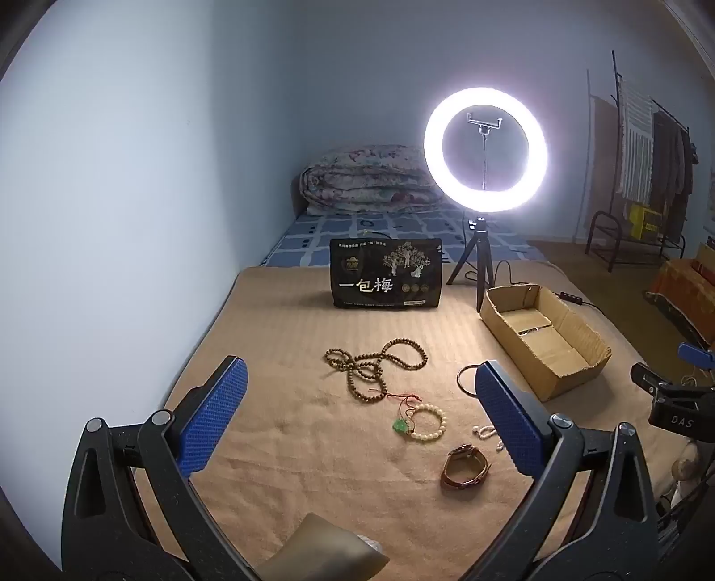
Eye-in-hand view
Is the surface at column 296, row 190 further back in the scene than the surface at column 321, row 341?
yes
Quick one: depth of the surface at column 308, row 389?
0.406 m
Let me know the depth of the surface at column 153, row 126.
0.325 m
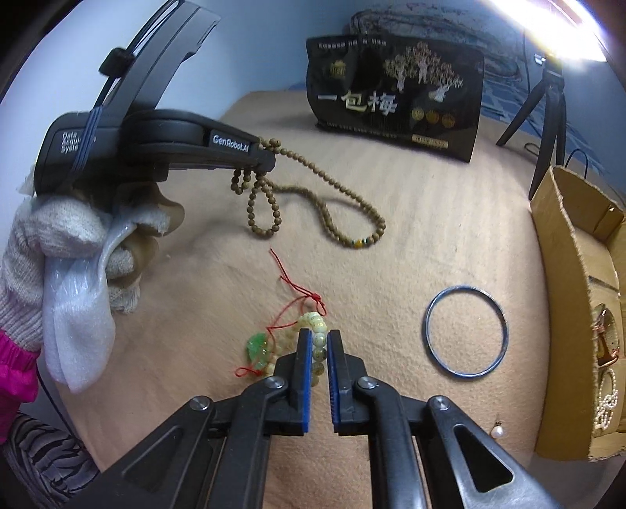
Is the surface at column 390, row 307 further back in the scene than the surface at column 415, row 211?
no
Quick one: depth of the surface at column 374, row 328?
0.166 m
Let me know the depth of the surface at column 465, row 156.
0.236 m
